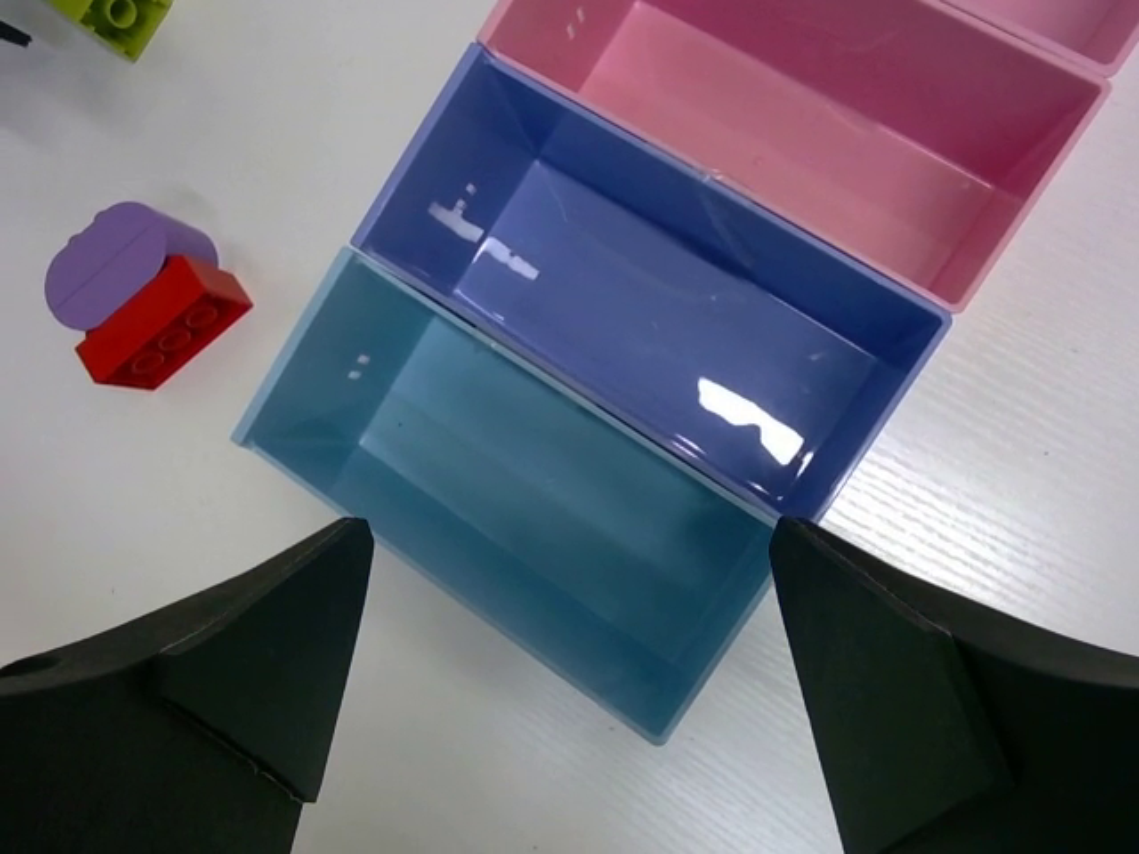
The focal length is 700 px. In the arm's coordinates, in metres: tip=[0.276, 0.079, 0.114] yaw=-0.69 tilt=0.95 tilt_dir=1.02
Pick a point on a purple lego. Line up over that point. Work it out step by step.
Purple lego: pixel (116, 257)
Where the gripper would land: (633, 516)
Error right in the picture ≈ -0.209 m
Error up in the picture ≈ 0.106 m
Picture right, in the arm's axes = (cos(yaw), sin(yaw)) = (cos(-0.69), sin(-0.69)) = (0.771, -0.637)
Picture up, in the arm's axes = (-sin(yaw), cos(yaw)) = (0.637, 0.771)
Move = error right × picture right + error up × picture up = -0.209 × (0.771, -0.637) + 0.106 × (0.637, 0.771) = (-0.094, 0.215) m
Goal = tip + move = (0.276, 0.079) + (-0.094, 0.215) = (0.182, 0.294) m
Distance to move = √((-0.094)² + 0.215²) = 0.235 m
Lined up before the move (within 0.02 m)? 0.235 ≥ 0.02, so no
